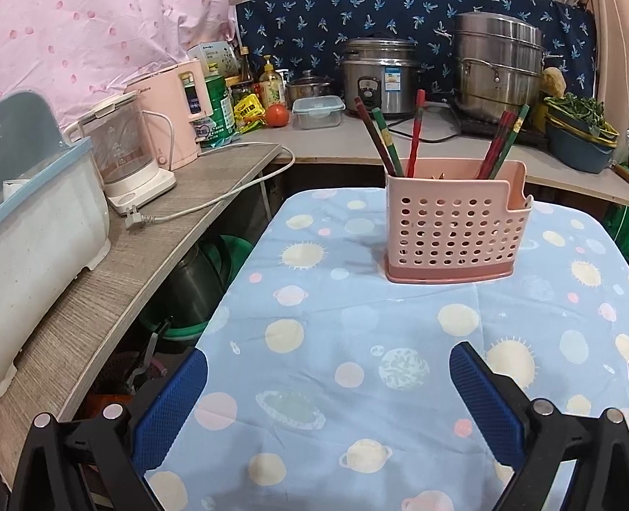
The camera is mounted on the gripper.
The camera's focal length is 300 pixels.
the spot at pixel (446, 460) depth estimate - 20 centimeters
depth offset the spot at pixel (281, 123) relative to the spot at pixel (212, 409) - 59 centimeters
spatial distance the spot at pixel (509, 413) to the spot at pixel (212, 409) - 29 centimeters
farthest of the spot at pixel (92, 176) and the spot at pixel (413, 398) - the spot at pixel (92, 176)
